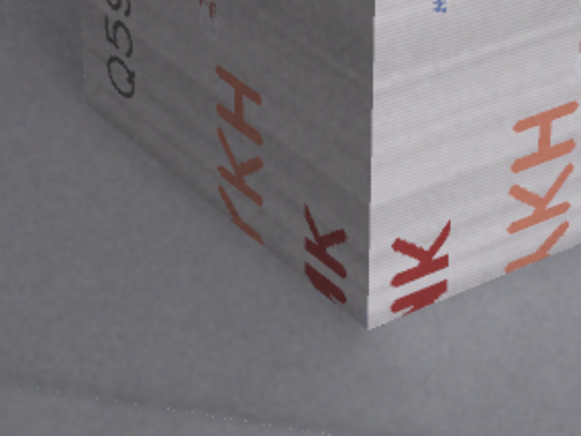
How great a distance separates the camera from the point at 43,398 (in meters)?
0.262

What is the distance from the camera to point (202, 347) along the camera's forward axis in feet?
0.891

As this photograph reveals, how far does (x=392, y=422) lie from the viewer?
0.258m

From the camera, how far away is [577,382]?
26.5 cm
